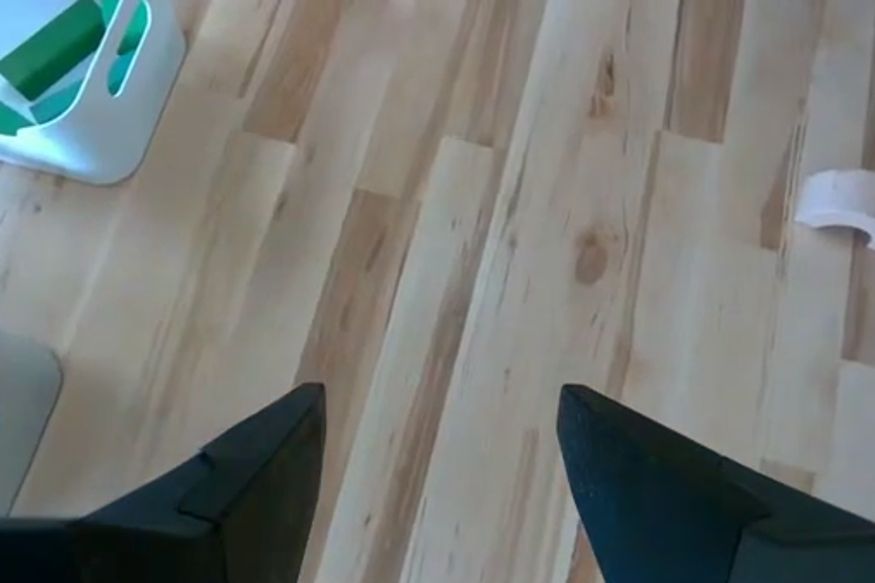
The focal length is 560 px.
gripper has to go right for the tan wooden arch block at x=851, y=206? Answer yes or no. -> Yes
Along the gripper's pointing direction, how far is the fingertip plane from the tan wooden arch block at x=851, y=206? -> 22.9 cm
